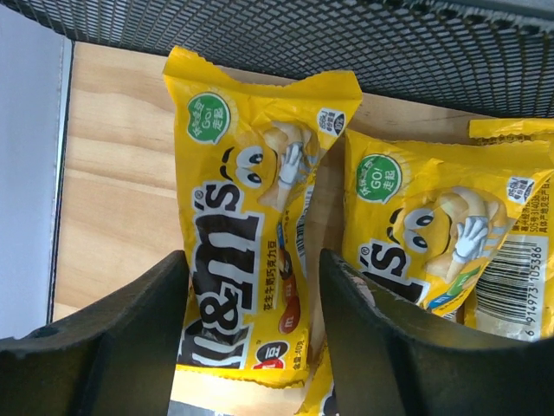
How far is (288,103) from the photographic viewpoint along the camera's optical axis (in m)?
0.117

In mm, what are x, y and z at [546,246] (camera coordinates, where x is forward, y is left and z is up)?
(121, -84, -12)

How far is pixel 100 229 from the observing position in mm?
158

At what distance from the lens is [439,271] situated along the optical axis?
11.7 centimetres

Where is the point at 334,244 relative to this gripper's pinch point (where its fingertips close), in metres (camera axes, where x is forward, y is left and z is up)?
(0.001, -0.033, 0.004)

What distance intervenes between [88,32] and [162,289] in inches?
3.91

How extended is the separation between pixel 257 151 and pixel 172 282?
0.049 meters

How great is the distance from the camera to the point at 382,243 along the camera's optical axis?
12.4 centimetres

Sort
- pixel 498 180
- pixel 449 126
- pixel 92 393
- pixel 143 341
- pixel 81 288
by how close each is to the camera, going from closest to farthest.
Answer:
pixel 92 393, pixel 143 341, pixel 498 180, pixel 449 126, pixel 81 288

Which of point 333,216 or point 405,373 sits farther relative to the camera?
point 333,216

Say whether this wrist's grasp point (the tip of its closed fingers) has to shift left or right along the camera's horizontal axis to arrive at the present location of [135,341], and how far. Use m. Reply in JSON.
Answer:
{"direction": "left", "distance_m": 0.022}

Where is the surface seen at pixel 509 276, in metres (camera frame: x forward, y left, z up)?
(0.126, -0.076, -0.022)

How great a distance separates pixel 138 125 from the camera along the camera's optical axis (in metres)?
0.149

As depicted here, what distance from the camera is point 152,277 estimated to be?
0.107 m

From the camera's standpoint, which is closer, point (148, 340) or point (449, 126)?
point (148, 340)

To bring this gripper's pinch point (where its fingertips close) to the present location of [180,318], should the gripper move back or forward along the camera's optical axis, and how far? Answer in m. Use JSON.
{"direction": "back", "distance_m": 0.023}

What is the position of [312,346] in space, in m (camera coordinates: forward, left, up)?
(0.152, -0.014, -0.056)

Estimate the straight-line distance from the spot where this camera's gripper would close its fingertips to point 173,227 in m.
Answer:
0.036

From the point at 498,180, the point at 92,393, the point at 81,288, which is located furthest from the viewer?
the point at 81,288

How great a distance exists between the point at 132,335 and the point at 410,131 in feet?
0.378

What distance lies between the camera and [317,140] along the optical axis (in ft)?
0.386

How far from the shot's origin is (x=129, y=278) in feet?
0.530

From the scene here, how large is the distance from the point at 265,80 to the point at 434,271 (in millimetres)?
89

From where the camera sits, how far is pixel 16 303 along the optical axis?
1.156ft

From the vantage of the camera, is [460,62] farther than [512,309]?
No
